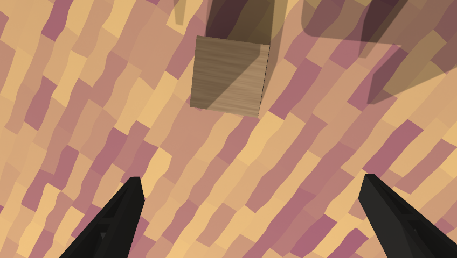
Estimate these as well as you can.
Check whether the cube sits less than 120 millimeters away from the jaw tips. yes
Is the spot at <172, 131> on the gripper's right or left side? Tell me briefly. The spot at <172, 131>? left.
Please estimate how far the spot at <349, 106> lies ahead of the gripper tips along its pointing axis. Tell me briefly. The spot at <349, 106>: 54 millimeters.
